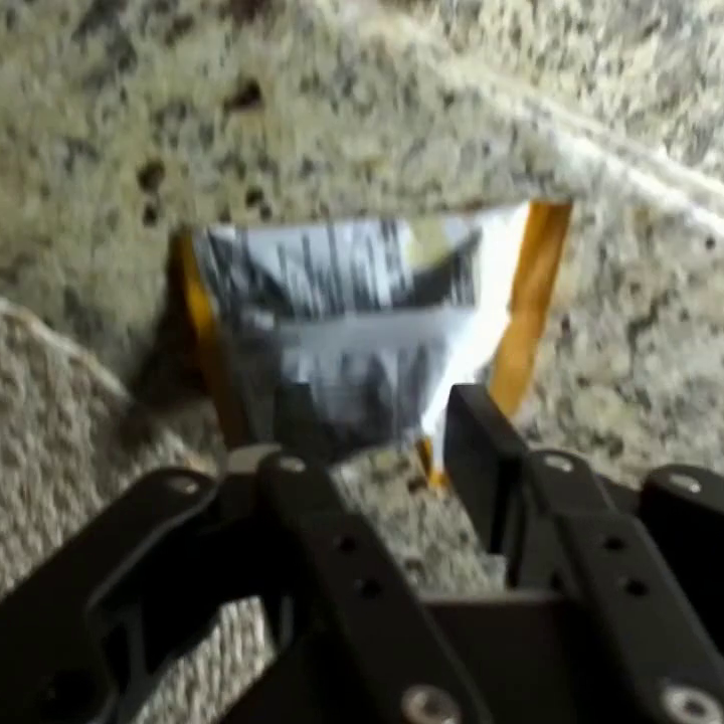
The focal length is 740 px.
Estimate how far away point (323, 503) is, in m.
0.109
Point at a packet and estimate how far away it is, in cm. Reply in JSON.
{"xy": [357, 313], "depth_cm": 20.9}
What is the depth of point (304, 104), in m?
0.203
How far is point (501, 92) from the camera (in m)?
0.202
